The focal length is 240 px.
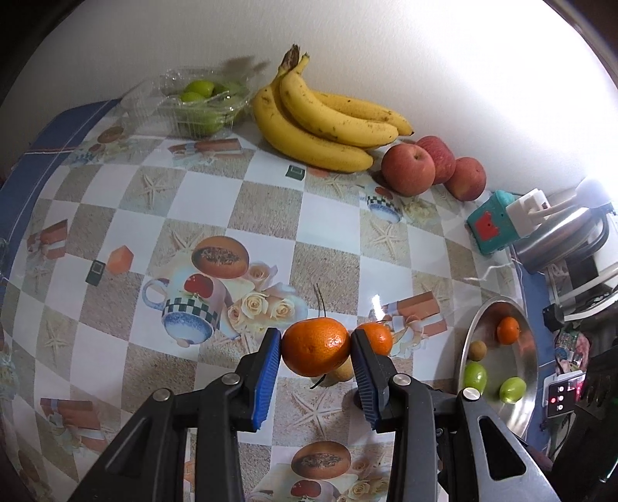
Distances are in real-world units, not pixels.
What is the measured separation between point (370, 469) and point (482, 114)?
547mm

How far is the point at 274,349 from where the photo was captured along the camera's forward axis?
10.4 cm

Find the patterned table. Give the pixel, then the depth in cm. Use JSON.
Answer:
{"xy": [332, 201], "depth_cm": 25.6}

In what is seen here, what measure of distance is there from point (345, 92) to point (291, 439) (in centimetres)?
44.1

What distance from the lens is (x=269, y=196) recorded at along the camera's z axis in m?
0.236

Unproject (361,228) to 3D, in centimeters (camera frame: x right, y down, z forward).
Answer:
(5.3, -4.8, 25.3)

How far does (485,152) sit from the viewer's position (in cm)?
33.6

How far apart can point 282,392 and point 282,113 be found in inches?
11.69

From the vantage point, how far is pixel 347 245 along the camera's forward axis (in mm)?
239

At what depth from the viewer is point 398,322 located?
0.226 metres

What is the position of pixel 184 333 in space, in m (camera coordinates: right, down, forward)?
(-0.106, 0.051, 0.170)

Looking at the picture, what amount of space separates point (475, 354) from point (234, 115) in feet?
1.338

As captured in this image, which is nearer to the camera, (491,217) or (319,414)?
(319,414)

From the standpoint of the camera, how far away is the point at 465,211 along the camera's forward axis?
344 millimetres

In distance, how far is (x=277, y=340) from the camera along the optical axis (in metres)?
0.113

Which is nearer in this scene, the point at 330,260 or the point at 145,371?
the point at 145,371

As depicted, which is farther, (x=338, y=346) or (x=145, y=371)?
(x=145, y=371)

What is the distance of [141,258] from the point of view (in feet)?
0.587
